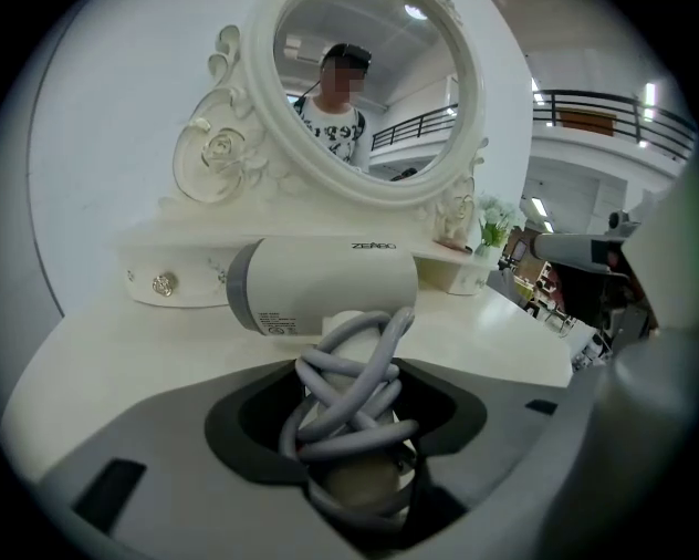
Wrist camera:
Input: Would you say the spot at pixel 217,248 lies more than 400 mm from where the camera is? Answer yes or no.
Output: no
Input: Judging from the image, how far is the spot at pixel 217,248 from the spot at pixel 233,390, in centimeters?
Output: Close to 15.4 cm.
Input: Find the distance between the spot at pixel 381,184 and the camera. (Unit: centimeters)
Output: It's roughly 27.6 cm from the lens.
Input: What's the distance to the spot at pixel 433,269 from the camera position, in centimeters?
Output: The depth is 37.1 cm.
